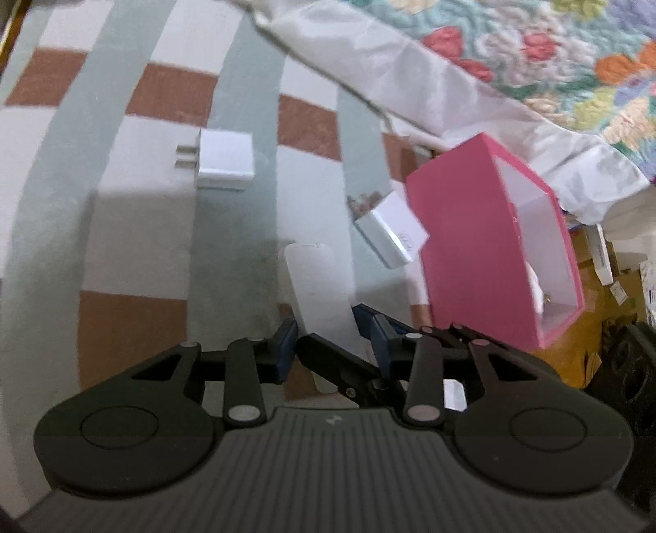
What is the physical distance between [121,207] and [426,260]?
0.903 ft

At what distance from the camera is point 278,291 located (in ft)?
0.703

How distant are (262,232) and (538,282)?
0.451 meters

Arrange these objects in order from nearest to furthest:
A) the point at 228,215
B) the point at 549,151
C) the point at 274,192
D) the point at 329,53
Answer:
the point at 228,215
the point at 274,192
the point at 329,53
the point at 549,151

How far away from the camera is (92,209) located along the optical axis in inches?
6.08

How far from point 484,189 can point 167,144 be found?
0.265 metres

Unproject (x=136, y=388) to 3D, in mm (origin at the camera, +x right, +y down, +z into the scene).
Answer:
(-51, 35, 62)

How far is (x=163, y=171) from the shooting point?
0.622 ft

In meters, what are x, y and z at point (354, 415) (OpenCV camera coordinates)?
(0.005, 0.036, 0.061)

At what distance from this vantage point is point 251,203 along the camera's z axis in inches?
8.75

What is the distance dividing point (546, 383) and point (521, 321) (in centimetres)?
17.9

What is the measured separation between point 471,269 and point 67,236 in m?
0.316

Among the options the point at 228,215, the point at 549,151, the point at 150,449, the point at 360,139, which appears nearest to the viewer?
the point at 150,449

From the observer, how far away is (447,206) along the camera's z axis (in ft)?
0.923

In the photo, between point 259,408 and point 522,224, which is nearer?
point 259,408

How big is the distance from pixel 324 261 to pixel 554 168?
583 millimetres

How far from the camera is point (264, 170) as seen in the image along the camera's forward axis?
23.7 centimetres

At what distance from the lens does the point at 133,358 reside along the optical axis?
14.7 centimetres

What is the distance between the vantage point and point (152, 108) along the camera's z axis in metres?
0.194

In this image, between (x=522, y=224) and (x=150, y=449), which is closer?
(x=150, y=449)

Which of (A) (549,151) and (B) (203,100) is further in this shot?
(A) (549,151)

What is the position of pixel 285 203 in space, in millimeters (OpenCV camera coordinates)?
(-36, -40, 239)

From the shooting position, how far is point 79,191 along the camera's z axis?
150 millimetres
